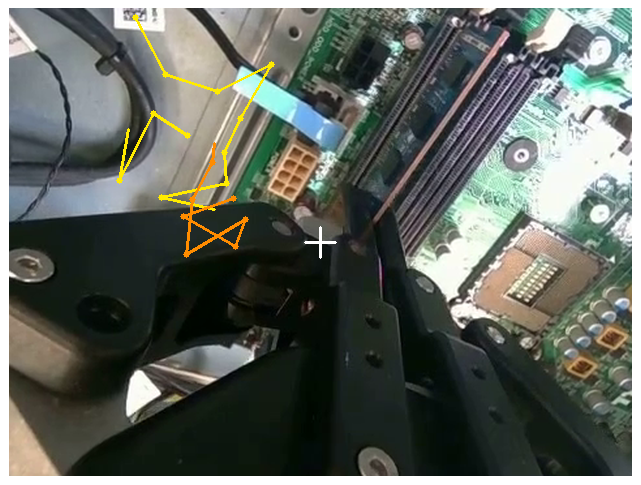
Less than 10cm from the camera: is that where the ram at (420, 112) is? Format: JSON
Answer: {"value": false}
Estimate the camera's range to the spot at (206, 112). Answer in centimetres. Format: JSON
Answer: {"value_cm": 18.2}
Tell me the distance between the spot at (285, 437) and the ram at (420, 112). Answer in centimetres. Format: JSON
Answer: {"value_cm": 11.9}
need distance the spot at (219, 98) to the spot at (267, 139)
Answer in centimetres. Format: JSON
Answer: {"value_cm": 2.4}
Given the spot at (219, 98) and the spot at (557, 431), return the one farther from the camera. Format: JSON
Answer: {"value": "spot at (219, 98)"}
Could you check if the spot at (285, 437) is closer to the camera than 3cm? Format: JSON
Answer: {"value": false}
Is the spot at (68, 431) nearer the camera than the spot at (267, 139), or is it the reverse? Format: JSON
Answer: {"value": "spot at (68, 431)"}
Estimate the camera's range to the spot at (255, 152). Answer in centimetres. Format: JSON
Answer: {"value_cm": 17.6}
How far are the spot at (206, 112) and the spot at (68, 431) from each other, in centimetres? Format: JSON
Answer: {"value_cm": 13.5}
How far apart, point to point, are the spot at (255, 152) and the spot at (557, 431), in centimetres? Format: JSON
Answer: {"value_cm": 12.4}
